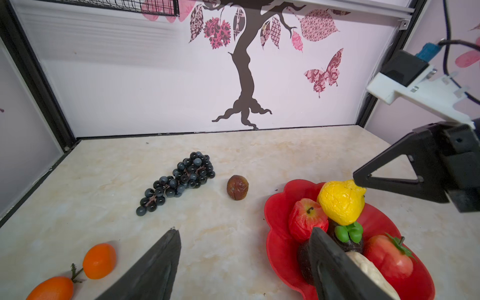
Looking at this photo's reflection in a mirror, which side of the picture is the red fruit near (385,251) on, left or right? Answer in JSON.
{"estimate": "left"}
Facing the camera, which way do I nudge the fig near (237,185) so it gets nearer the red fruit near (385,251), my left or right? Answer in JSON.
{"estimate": "left"}
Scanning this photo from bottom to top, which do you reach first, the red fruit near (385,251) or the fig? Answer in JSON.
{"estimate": "the red fruit"}
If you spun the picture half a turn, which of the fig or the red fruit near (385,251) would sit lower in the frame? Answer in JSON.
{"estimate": "the fig"}
